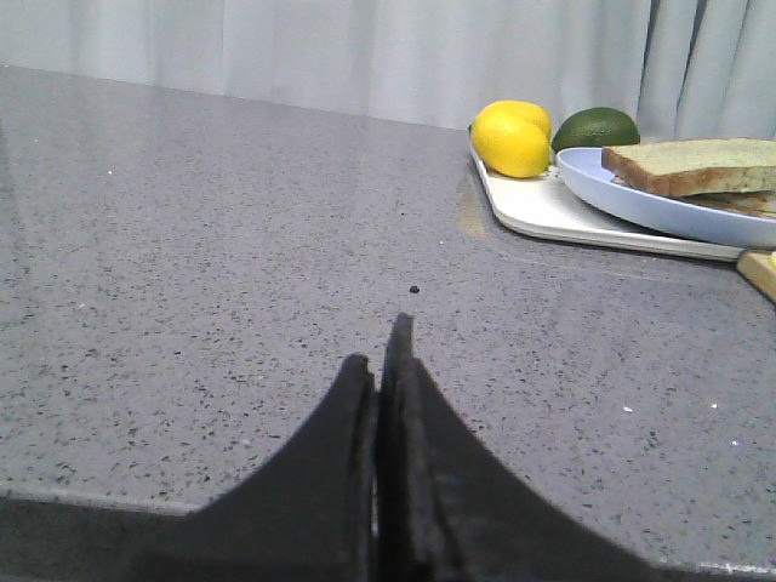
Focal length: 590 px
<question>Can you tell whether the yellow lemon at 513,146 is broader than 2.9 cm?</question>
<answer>Yes.</answer>
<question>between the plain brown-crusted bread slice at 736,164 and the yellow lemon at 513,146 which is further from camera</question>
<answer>yellow lemon</answer>
